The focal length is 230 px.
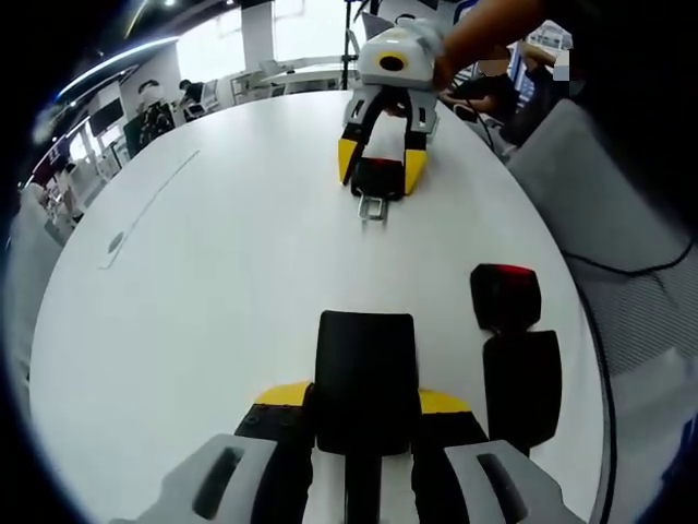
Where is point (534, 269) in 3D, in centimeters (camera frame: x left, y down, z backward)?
(-17.4, -0.9, -17.9)

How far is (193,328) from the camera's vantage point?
0.142 m

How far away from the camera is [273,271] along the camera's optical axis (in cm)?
17.1

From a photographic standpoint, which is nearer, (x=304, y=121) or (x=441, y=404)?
(x=441, y=404)

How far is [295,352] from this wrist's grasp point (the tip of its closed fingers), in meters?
0.051

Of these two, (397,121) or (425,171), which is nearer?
(425,171)

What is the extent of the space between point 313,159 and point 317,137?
3.26 inches

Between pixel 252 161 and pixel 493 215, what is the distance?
1.051ft

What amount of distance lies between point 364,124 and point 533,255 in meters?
0.226

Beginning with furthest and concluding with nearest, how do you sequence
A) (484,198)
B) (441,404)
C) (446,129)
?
(446,129)
(484,198)
(441,404)

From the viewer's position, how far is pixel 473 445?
0.052 m

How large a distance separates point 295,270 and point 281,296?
0.94 inches

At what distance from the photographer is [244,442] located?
0.052 m

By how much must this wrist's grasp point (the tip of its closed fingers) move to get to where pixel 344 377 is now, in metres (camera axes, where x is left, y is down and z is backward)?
(0.010, -0.013, 0.015)

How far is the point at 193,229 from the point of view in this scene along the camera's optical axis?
0.198 metres

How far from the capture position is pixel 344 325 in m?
0.116

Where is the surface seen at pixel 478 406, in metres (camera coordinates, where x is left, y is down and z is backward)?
(-0.078, 0.083, -0.118)

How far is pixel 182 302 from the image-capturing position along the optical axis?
15.2cm

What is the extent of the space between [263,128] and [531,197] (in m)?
0.480

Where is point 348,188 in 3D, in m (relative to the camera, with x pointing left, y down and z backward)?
(0.010, -0.094, -0.229)

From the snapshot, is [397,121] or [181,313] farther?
[397,121]

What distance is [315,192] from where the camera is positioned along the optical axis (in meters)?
0.225

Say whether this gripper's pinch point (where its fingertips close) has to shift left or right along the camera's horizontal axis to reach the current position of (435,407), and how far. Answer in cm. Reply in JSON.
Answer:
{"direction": "right", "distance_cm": 2.9}

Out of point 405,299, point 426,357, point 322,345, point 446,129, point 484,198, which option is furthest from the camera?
point 446,129

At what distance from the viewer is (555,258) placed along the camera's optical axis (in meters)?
0.189

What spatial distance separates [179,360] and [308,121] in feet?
1.411

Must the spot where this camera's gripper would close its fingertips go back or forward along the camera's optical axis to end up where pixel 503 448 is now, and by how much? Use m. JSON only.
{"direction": "back", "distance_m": 0.069}
